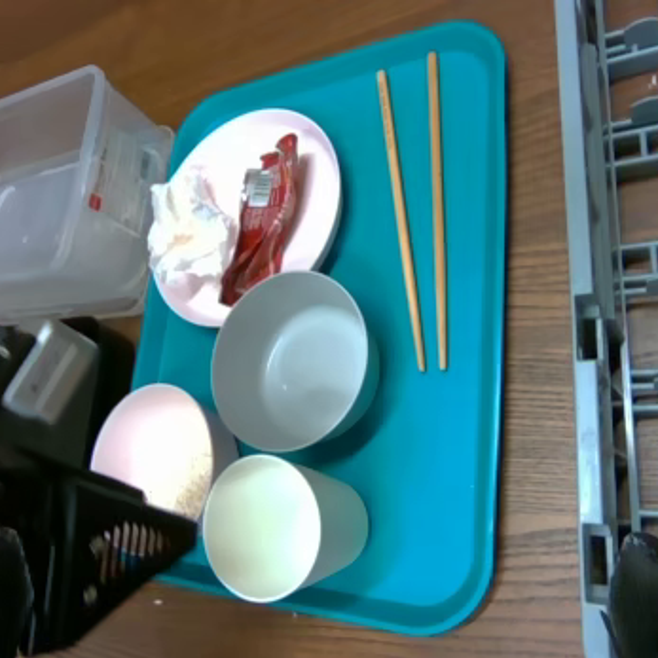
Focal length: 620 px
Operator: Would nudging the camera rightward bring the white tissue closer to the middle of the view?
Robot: No.
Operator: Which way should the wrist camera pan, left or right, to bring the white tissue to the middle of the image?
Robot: Left.
